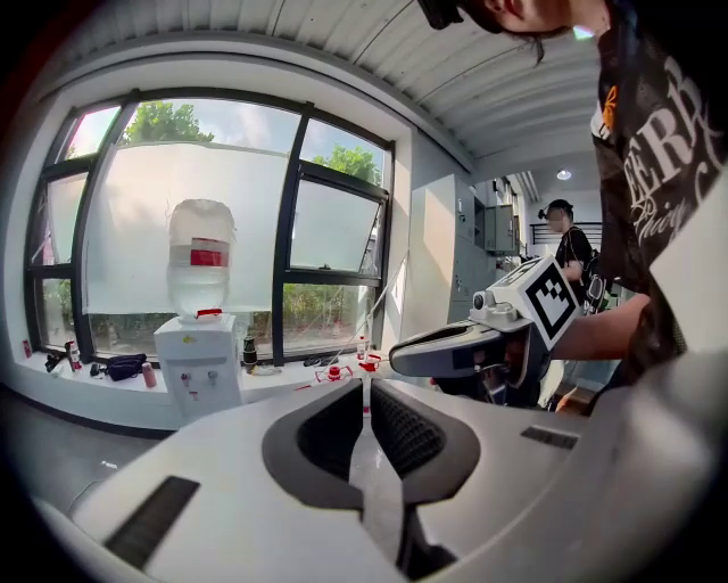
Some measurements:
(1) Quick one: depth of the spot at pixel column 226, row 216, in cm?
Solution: 55.1 cm.
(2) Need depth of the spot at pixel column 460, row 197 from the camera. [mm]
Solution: 1067 mm.
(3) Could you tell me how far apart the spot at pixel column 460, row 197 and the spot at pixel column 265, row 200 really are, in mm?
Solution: 1420 mm.
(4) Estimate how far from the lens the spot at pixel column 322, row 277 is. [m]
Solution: 1.339 m.
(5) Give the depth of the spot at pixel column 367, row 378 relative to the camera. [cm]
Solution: 106.4 cm.
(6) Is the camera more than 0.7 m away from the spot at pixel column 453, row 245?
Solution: Yep.
